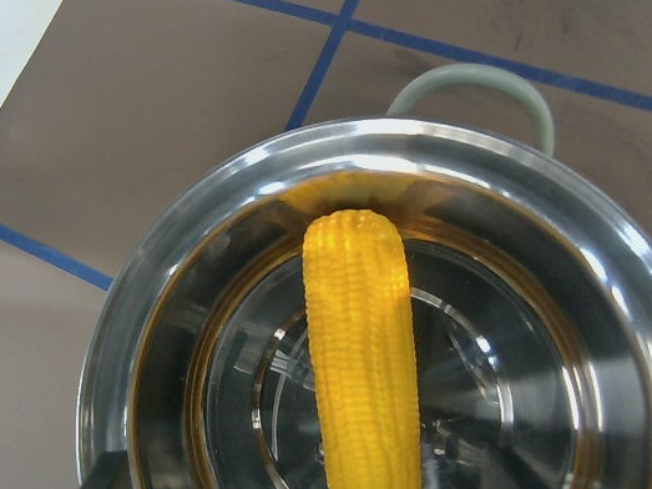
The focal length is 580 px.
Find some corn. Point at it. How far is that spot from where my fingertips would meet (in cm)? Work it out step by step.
Where the fingertips would meet: at (301, 462), depth ≈ 16.0 cm
Corn: at (354, 253), depth ≈ 26.3 cm
Ahead = object depth - fingertip depth = 26.3 - 16.0 = 10.3 cm
Right of the fingertips ≈ 3.2 cm
Down from the fingertips ≈ -5.8 cm
Total distance = √(ahead² + right² + down²) = √(10.3² + 3.2² + (-5.8)²) = 12.2 cm
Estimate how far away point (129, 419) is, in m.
0.255
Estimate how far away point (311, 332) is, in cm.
27.2
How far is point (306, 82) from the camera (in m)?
0.405
